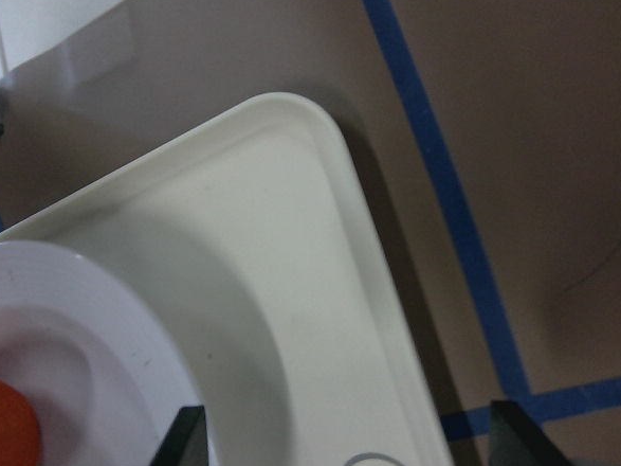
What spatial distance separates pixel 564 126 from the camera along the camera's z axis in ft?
0.59

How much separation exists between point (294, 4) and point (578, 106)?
0.406 ft

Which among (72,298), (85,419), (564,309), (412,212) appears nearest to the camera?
(564,309)

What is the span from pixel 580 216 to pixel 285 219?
11.5 centimetres

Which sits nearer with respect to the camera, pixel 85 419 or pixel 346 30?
pixel 346 30

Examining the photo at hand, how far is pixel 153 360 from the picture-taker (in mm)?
210

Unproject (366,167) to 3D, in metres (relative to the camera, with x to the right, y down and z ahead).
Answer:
(0.023, -0.027, 0.205)

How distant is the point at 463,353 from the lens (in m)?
0.19

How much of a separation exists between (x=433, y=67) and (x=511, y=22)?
0.03 m

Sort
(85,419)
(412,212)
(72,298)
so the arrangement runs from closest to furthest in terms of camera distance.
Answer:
1. (412,212)
2. (72,298)
3. (85,419)

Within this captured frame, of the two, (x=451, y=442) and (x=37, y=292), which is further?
(x=37, y=292)

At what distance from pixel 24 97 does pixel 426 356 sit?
258mm

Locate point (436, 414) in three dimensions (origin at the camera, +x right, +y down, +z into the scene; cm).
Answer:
(5.0, 7.2, 19.4)

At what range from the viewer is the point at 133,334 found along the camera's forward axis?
21.4 cm

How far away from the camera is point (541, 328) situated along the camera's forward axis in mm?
180

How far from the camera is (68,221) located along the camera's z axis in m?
0.26

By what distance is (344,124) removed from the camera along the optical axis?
0.21 m

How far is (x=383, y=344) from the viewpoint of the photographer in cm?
19.9

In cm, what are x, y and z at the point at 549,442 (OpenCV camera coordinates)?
(5.8, 5.1, 11.9)

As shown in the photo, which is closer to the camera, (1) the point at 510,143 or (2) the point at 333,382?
(1) the point at 510,143

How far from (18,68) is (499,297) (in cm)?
28.4

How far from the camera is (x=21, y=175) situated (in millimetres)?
281

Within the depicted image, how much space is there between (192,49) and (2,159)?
0.459 feet
